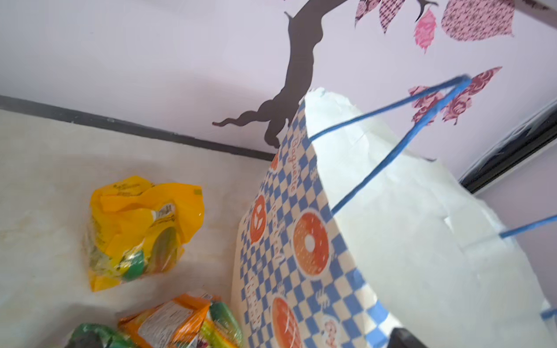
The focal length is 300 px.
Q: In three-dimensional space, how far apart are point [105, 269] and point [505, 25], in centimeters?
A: 74.4 cm
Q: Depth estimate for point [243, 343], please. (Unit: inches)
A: 12.7 in
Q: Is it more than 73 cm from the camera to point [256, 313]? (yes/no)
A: No
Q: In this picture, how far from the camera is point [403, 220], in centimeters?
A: 38.1 cm
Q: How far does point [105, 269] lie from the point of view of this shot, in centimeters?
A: 31.4 cm
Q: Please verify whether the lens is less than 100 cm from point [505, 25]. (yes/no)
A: Yes
